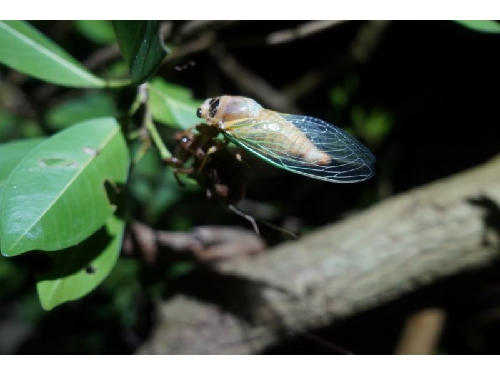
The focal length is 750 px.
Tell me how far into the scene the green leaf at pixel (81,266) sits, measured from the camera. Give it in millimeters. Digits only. 189
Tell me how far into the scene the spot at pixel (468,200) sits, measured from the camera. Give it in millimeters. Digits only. 239
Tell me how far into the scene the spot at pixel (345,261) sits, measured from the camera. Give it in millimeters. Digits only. 240
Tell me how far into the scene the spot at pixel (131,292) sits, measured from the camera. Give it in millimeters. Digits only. 276
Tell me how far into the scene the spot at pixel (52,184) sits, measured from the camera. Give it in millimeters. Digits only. 175
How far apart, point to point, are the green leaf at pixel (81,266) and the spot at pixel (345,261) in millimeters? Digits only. 89
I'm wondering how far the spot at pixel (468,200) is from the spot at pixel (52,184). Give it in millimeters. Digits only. 132
